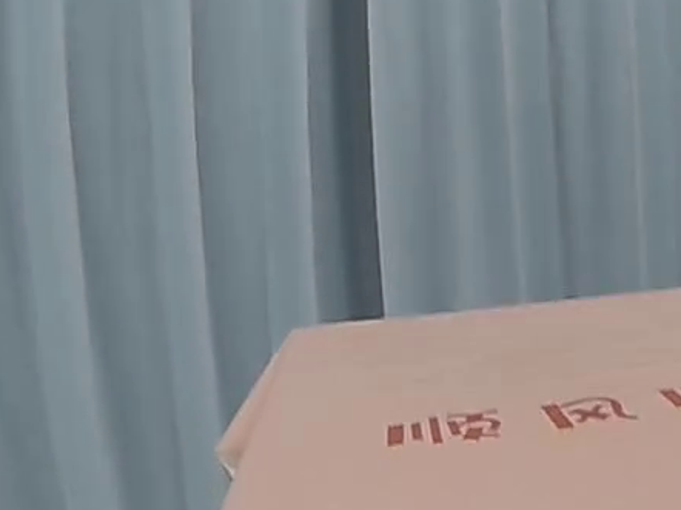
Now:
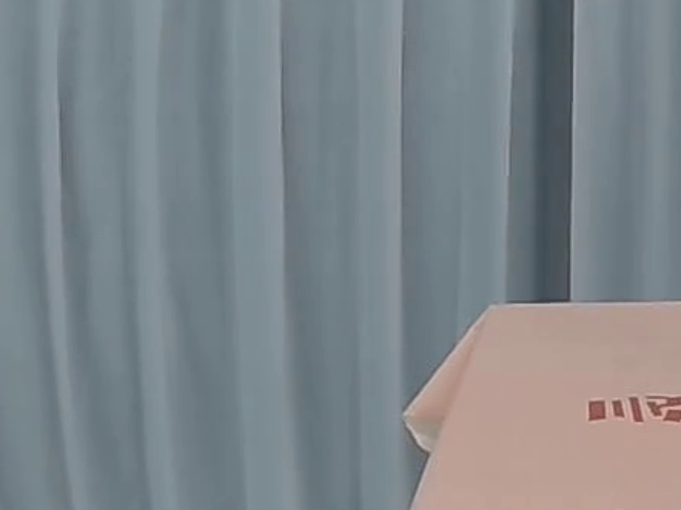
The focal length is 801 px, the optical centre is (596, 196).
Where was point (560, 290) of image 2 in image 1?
[372, 304]
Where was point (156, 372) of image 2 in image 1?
out of view
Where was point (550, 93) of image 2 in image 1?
[349, 102]
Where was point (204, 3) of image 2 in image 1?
out of view
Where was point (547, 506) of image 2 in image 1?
out of view
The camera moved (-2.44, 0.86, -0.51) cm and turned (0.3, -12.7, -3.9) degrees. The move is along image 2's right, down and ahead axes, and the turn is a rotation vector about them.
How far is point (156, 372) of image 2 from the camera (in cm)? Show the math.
Same point in image 1: out of view, so can't triangulate
Estimated depth: about 123.9 cm
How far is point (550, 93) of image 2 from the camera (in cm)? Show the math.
Same point in image 1: (349, 102)
Lens distortion: too large to triangulate
Estimated depth: about 125.7 cm
